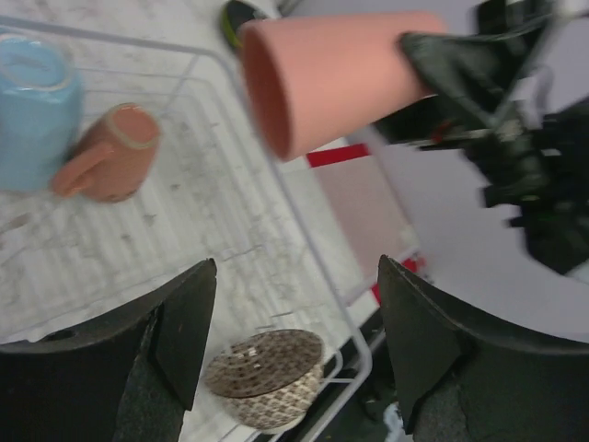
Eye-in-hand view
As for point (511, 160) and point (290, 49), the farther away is point (511, 160).
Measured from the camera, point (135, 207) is 39.7cm away.
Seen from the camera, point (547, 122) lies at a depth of 30.4cm.
